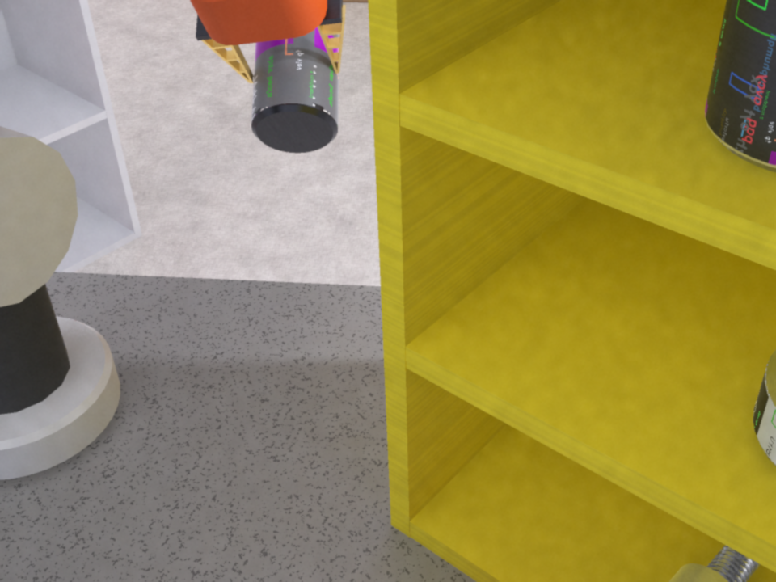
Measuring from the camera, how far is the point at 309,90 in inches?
31.18

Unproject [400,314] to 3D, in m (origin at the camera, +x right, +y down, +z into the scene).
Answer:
(0.006, 0.012, 0.466)

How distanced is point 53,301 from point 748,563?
1.782 ft

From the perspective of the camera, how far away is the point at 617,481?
42.2cm

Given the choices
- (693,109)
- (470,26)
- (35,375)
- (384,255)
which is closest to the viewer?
(693,109)

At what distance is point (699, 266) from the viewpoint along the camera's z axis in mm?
522

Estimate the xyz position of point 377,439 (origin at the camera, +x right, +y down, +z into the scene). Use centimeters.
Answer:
(-0.7, 9.9, 63.6)

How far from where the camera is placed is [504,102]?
0.382m

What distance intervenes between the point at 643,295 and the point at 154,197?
1657mm

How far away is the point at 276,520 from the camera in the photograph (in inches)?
23.08

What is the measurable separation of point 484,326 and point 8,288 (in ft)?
0.903

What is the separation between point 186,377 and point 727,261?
0.380 m

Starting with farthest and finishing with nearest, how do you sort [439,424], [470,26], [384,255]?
1. [439,424]
2. [384,255]
3. [470,26]

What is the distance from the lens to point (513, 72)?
15.86 inches

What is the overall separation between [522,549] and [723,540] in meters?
0.169

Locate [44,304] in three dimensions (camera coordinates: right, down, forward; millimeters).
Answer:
(-219, 8, 605)

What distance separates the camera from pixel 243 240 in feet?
6.201

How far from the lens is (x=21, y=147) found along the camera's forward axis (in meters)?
0.525

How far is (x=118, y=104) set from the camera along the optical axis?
236.1cm

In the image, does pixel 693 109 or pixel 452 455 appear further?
pixel 452 455

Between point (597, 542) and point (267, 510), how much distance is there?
0.658 feet

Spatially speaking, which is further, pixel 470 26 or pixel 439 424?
pixel 439 424

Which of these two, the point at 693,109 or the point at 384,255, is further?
the point at 384,255
